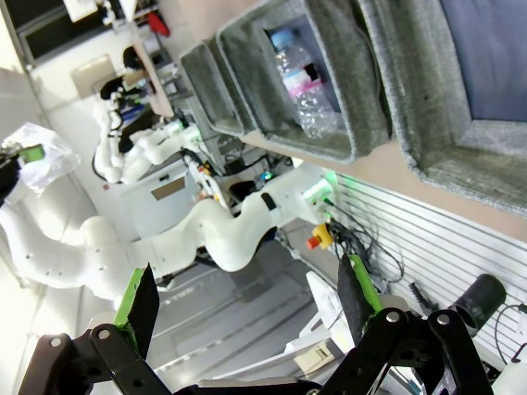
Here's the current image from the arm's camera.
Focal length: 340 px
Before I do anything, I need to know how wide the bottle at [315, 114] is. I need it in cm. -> 4.9 cm
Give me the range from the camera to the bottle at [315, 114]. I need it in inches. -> 19.0 in
